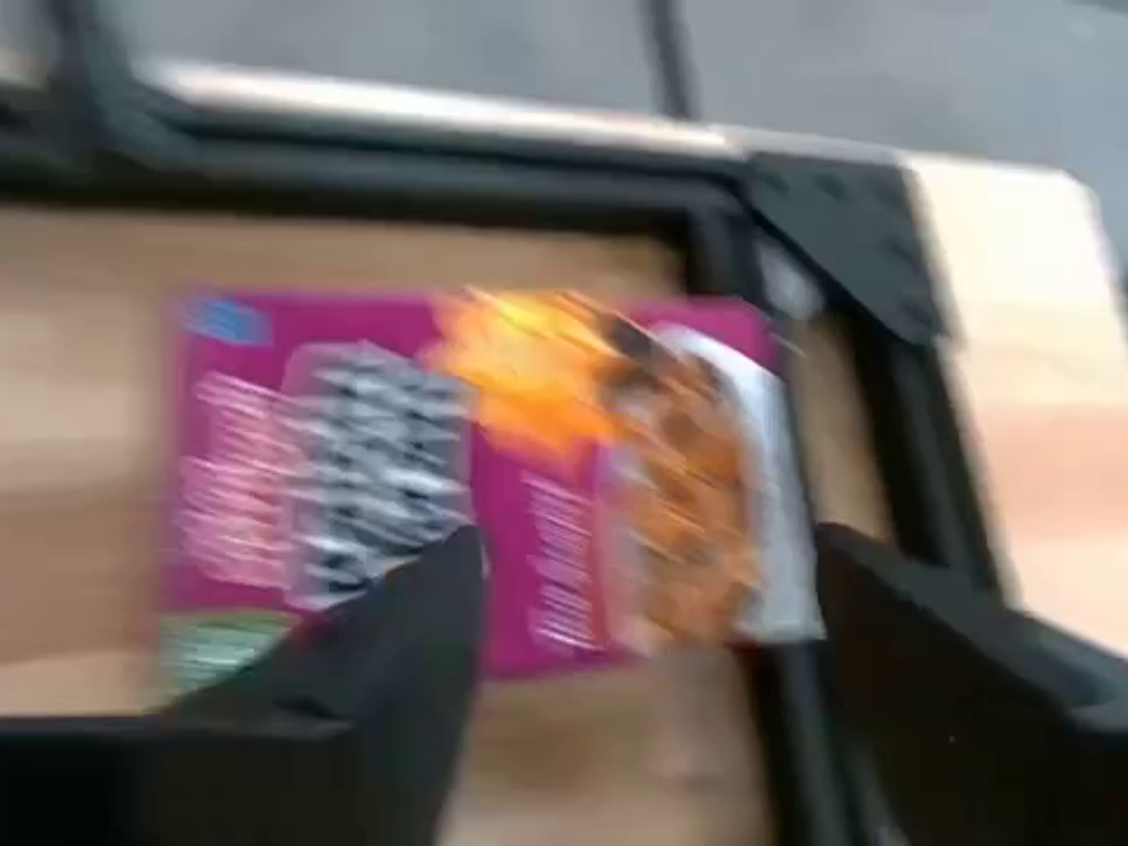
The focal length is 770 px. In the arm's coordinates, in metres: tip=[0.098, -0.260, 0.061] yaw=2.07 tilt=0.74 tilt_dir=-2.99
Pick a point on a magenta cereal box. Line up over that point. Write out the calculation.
Magenta cereal box: pixel (468, 485)
Going straight down, the gripper lands at: (532, 605)
Offset right in the picture ~ -0.024 m
Offset up in the picture ~ 0.017 m
Picture right, in the arm's axes = (cos(yaw), sin(yaw)) = (cos(2.07), sin(2.07)) = (-0.479, 0.878)
Picture up, in the arm's axes = (-sin(yaw), cos(yaw)) = (-0.878, -0.479)
Move = offset right * picture right + offset up * picture up = -0.024 * (-0.479, 0.878) + 0.017 * (-0.878, -0.479) = (-0.003, -0.029) m
Target = tip + move = (0.098, -0.260) + (-0.003, -0.029) = (0.095, -0.289) m
Distance to move = sqrt((-0.003)**2 + (-0.029)**2) = 0.029 m
Lined up before moving (within 0.02 m)? 0.029 >= 0.02, so no
